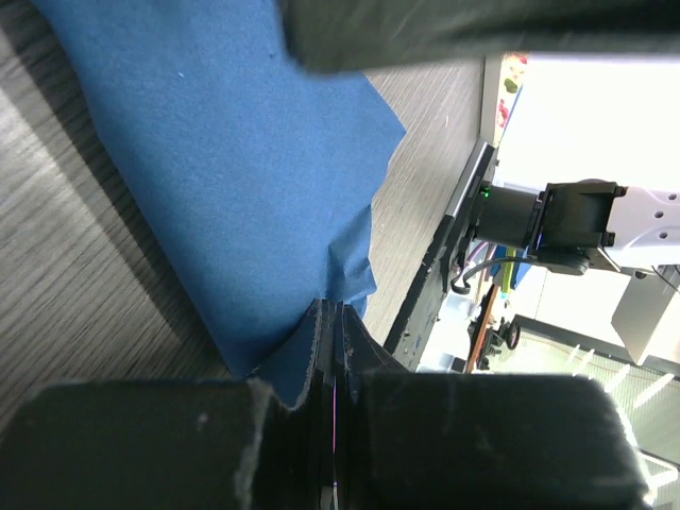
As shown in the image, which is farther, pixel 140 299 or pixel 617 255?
pixel 617 255

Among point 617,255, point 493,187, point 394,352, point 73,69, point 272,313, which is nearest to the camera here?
point 73,69

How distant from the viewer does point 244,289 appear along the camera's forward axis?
104mm

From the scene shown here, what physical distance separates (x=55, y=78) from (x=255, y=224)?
0.160 feet

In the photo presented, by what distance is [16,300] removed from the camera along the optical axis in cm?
6.5

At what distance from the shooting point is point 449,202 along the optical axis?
37.9 cm

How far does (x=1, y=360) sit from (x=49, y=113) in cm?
4.0

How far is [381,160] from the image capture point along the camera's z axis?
18.0 centimetres

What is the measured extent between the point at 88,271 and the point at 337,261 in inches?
3.57

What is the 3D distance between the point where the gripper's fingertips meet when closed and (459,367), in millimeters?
780

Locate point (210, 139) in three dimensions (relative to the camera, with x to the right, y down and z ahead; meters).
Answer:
(-0.025, -0.023, 0.081)

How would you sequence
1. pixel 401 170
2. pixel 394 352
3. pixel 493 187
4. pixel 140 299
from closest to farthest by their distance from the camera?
1. pixel 140 299
2. pixel 401 170
3. pixel 394 352
4. pixel 493 187

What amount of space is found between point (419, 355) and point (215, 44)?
0.383m

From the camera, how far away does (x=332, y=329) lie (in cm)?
11.1

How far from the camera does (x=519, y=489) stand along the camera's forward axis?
0.095 ft

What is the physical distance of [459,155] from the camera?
1.170ft

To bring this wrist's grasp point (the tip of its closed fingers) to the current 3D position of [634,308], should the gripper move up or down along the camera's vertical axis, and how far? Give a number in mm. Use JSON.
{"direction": "down", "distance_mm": 107}

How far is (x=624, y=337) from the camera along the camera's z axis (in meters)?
1.042

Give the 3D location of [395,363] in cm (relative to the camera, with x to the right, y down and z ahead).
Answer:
(1.2, 2.3, 8.9)

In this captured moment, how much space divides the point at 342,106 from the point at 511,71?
0.387 metres

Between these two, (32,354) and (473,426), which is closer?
(473,426)

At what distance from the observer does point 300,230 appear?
12.2 centimetres

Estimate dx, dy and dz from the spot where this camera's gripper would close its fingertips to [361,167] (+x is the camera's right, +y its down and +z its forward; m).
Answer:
(0.011, -0.053, 0.014)

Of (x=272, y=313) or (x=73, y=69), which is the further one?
(x=272, y=313)

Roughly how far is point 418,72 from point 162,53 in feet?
0.535

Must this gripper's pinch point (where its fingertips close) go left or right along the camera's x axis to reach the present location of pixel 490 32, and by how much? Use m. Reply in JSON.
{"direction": "right", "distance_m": 0.023}

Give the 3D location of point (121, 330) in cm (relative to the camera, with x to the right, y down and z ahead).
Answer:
(-4.5, 1.5, 8.5)
